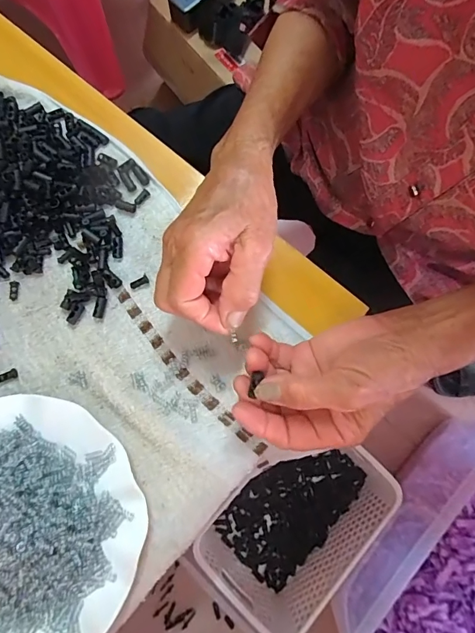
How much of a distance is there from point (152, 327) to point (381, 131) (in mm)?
251

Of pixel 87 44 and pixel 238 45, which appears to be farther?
pixel 87 44

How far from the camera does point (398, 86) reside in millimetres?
284

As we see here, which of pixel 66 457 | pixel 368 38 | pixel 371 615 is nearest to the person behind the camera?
pixel 368 38

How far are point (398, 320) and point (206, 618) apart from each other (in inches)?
28.78

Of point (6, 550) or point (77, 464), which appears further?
point (77, 464)

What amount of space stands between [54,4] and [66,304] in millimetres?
707

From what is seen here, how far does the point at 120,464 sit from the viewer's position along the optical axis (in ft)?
1.075

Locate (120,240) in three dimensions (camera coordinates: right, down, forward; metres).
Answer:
(-0.109, -0.071, 0.360)

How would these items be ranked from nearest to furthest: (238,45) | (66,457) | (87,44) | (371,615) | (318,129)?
(66,457) → (318,129) → (371,615) → (238,45) → (87,44)

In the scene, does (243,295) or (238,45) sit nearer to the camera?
(243,295)

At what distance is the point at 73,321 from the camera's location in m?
0.351

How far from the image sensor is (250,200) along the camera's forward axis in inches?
10.32

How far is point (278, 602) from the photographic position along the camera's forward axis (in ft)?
2.537

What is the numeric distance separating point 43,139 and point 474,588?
87.3 centimetres

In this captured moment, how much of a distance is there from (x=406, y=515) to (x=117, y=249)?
676mm

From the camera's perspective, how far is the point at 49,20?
0.704m

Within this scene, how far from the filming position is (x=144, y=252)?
35.7 centimetres

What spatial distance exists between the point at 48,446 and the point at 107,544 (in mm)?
86

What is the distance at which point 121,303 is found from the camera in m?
0.358

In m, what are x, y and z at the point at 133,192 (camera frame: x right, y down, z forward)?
(-0.098, -0.118, 0.364)

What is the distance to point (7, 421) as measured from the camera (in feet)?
1.081

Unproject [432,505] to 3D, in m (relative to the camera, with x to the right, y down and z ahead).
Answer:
(0.315, 0.301, 0.747)
